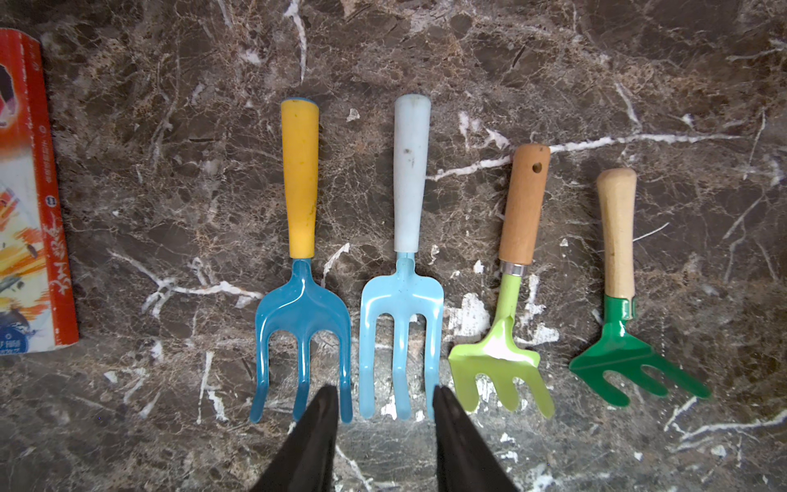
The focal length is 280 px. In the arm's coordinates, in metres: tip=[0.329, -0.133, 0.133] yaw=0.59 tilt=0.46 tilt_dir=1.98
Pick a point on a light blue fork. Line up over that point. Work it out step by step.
Light blue fork: pixel (402, 306)
Going straight down, the gripper lands at: (371, 314)
Offset right in the picture ≈ 0.024 m
Offset up in the picture ≈ 0.005 m
Picture right, in the arm's axes = (cos(yaw), sin(yaw)) = (cos(0.59), sin(0.59)) = (0.831, 0.556)
Picture up, in the arm's axes = (-sin(yaw), cos(yaw)) = (-0.556, 0.831)
Move = offset right · picture right + offset up · picture up = 0.024 · (0.831, 0.556) + 0.005 · (-0.556, 0.831) = (0.017, 0.017) m
Goal = tip + move = (0.329, -0.133) + (0.017, 0.017) = (0.346, -0.116) m
Distance to move = √(0.017² + 0.017²) = 0.024 m
Lined up before moving (within 0.02 m)? 0.024 ≥ 0.02, so no
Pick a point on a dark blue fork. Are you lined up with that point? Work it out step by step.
Dark blue fork: pixel (303, 315)
Going straight down, the gripper lands at: (371, 314)
Offset right in the picture ≈ -0.050 m
Offset up in the picture ≈ 0.000 m
Picture right, in the arm's axes = (cos(yaw), sin(yaw)) = (cos(0.59), sin(0.59)) = (0.831, 0.556)
Picture up, in the arm's axes = (-sin(yaw), cos(yaw)) = (-0.556, 0.831)
Move = offset right · picture right + offset up · picture up = -0.050 · (0.831, 0.556) + 0.000 · (-0.556, 0.831) = (-0.042, -0.028) m
Goal = tip + move = (0.329, -0.133) + (-0.042, -0.028) = (0.287, -0.161) m
Distance to move = √((-0.042)² + (-0.028)²) = 0.050 m
Lined up (within 0.02 m)? 0.050 ≥ 0.02, so no
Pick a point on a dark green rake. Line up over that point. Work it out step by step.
Dark green rake: pixel (626, 362)
Going straight down, the gripper lands at: (371, 314)
Offset right in the picture ≈ 0.199 m
Offset up in the picture ≈ -0.038 m
Picture right, in the arm's axes = (cos(yaw), sin(yaw)) = (cos(0.59), sin(0.59)) = (0.831, 0.556)
Picture up, in the arm's axes = (-sin(yaw), cos(yaw)) = (-0.556, 0.831)
Move = offset right · picture right + offset up · picture up = 0.199 · (0.831, 0.556) + (-0.038) · (-0.556, 0.831) = (0.186, 0.079) m
Goal = tip + move = (0.329, -0.133) + (0.186, 0.079) = (0.515, -0.054) m
Distance to move = √(0.186² + 0.079²) = 0.202 m
Lined up before moving (within 0.02 m)? 0.202 ≥ 0.02, so no
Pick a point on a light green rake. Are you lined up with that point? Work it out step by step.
Light green rake: pixel (498, 362)
Going straight down, the gripper lands at: (371, 314)
Offset right in the picture ≈ 0.100 m
Offset up in the picture ≈ -0.038 m
Picture right, in the arm's axes = (cos(yaw), sin(yaw)) = (cos(0.59), sin(0.59)) = (0.831, 0.556)
Picture up, in the arm's axes = (-sin(yaw), cos(yaw)) = (-0.556, 0.831)
Move = offset right · picture right + offset up · picture up = 0.100 · (0.831, 0.556) + (-0.038) · (-0.556, 0.831) = (0.104, 0.024) m
Goal = tip + move = (0.329, -0.133) + (0.104, 0.024) = (0.433, -0.109) m
Distance to move = √(0.104² + 0.024²) = 0.107 m
Lined up (within 0.02 m)? 0.107 ≥ 0.02, so no
